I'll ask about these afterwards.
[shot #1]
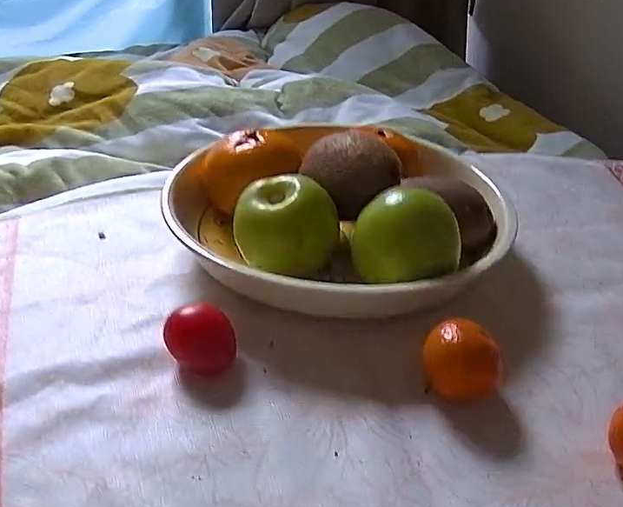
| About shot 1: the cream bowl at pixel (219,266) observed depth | 309 mm. |
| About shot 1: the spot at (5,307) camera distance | 333 mm. |
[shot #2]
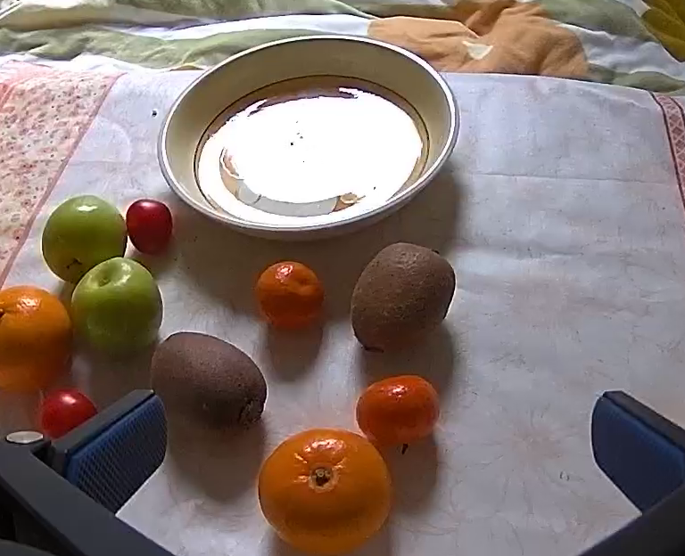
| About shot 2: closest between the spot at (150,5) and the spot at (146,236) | The spot at (146,236). |
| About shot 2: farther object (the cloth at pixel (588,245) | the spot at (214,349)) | The cloth at pixel (588,245). |
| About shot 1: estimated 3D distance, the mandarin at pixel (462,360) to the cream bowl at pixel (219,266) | 121 mm. |
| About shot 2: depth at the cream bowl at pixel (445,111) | 439 mm. |
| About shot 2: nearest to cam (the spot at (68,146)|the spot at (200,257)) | The spot at (200,257). |
